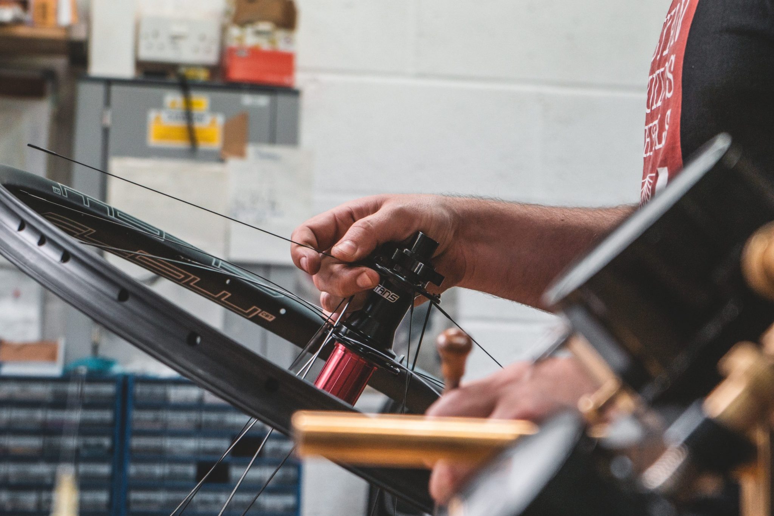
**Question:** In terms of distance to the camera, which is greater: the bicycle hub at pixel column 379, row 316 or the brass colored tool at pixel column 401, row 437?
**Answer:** the bicycle hub

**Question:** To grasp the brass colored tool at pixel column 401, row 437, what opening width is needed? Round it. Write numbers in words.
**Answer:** two centimetres

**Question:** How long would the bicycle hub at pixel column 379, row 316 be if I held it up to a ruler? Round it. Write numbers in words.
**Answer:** fourteen centimetres

